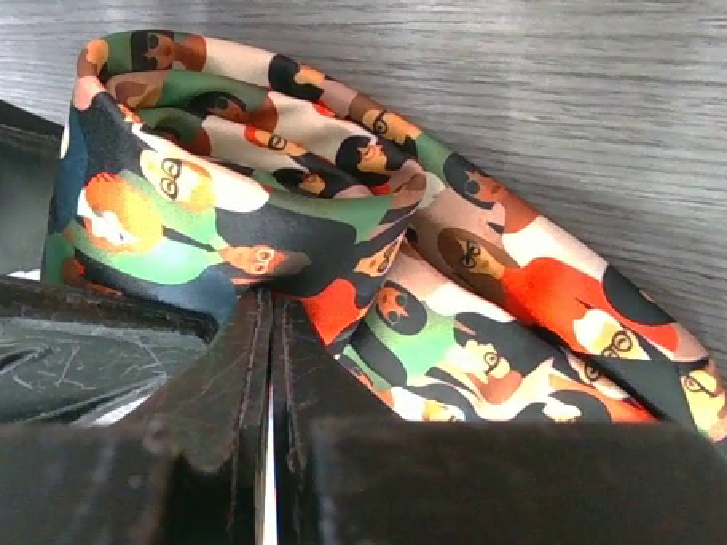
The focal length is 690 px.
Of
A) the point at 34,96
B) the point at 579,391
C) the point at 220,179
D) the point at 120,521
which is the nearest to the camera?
the point at 120,521

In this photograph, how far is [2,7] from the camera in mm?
206

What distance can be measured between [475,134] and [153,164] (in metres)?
0.067

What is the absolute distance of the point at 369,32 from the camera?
146 mm

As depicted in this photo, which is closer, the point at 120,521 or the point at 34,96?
the point at 120,521

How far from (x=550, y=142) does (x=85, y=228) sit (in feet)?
0.307

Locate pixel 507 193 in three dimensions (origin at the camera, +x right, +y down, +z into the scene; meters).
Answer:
(0.029, -0.016, 0.144)

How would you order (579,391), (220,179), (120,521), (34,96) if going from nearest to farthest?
1. (120,521)
2. (220,179)
3. (579,391)
4. (34,96)

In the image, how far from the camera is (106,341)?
0.134m

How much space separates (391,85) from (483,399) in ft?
0.230

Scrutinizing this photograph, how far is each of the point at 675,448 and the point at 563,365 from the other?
0.358 ft

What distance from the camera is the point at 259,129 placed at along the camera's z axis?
0.470 ft

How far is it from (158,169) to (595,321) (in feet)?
0.285

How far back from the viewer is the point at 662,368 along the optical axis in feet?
0.442

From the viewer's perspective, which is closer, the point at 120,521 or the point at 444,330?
the point at 120,521

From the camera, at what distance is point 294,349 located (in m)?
0.110

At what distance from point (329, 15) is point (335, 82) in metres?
0.015

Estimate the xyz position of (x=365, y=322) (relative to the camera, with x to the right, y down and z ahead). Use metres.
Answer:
(0.000, 0.011, 0.154)

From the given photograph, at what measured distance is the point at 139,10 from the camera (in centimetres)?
17.7

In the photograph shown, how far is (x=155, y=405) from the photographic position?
0.086 metres

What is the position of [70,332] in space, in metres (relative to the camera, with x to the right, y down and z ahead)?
(-0.057, 0.012, 0.129)

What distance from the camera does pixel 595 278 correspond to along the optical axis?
0.137 metres

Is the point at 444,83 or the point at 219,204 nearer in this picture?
the point at 219,204
